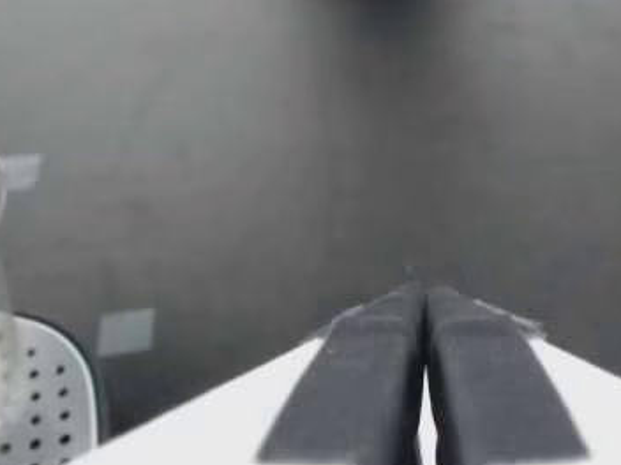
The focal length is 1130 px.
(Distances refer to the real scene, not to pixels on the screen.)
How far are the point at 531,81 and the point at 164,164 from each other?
15.3cm

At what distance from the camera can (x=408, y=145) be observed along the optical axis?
0.447 metres

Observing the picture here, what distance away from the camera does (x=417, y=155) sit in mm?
443

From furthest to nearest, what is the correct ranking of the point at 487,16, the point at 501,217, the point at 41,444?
the point at 487,16, the point at 501,217, the point at 41,444

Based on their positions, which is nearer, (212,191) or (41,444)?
(41,444)

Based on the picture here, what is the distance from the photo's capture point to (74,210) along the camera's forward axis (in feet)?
1.501

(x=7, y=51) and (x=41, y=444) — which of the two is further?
(x=7, y=51)

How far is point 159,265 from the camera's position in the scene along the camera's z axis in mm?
431

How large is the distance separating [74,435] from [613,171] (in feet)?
0.708

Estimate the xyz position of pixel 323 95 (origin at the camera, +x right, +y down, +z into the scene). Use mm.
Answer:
(6, -57, 474)

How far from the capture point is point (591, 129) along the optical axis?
436 mm

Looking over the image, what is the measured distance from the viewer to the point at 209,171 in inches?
18.02

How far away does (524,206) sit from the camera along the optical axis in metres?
0.416

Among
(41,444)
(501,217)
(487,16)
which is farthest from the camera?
(487,16)

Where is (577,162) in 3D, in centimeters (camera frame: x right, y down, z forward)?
(10.2, -2.7, 42.6)

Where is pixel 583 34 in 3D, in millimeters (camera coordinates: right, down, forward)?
(115, -85, 471)

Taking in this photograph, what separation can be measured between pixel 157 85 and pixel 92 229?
80 millimetres

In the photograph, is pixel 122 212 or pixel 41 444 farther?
pixel 122 212

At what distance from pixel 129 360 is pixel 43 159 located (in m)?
0.115

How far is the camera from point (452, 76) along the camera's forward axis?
46.8cm

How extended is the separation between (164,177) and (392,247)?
102mm

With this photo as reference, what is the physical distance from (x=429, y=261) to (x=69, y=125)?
174 mm

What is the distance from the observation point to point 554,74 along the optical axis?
45.8 cm
